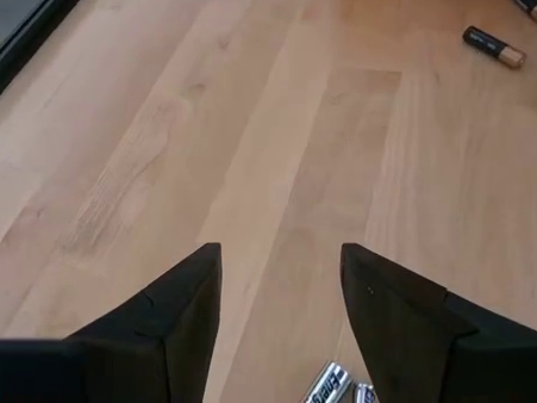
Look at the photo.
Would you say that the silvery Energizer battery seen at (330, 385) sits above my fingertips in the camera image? No.
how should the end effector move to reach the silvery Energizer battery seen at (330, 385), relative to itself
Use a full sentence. The arm brings its fingertips to the silvery Energizer battery seen at (330, 385) by translating the gripper 2.5cm right, 8.6cm down and 3.8cm forward.
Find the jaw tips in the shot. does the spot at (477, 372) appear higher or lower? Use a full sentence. In the shot, the spot at (477, 372) appears lower than the jaw tips.
